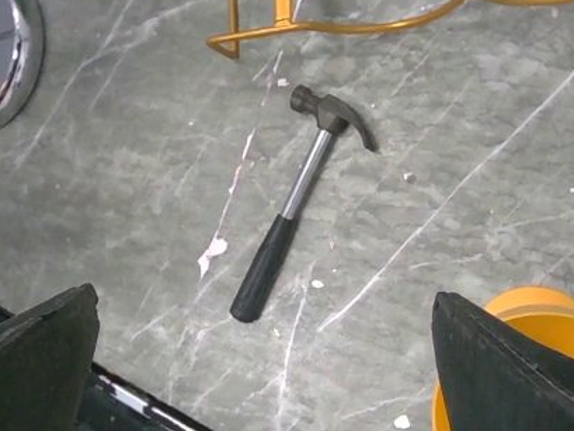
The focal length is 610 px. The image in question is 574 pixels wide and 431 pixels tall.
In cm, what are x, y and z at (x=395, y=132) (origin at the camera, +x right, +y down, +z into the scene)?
(7.1, -5.4, 40.2)

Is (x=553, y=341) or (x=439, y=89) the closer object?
(x=553, y=341)

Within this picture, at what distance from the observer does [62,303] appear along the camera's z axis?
128 mm

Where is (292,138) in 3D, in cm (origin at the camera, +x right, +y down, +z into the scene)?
(0.4, -5.4, 42.7)

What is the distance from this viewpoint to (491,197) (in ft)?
1.247

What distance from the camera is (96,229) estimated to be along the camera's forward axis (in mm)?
485

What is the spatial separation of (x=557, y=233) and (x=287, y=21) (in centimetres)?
20.9

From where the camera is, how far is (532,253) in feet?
1.219

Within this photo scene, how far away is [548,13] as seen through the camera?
37.0 centimetres

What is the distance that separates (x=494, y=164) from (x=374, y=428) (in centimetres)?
19.0

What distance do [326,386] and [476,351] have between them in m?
0.316

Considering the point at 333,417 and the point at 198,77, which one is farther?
the point at 198,77

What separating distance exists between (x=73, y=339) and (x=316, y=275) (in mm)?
296

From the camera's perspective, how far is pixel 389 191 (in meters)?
0.403

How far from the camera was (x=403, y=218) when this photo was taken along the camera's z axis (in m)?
0.399

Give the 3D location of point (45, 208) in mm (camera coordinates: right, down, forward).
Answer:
(-200, -6, 503)

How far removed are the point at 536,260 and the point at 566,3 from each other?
0.155 m

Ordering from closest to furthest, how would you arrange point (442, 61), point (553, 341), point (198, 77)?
point (553, 341), point (442, 61), point (198, 77)

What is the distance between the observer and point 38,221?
1.657ft

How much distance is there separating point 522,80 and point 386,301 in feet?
0.533

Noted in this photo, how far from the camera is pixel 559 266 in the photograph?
36.6 cm

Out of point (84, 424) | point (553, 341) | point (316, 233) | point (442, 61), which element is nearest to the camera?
point (553, 341)

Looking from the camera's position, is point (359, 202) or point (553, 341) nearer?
point (553, 341)
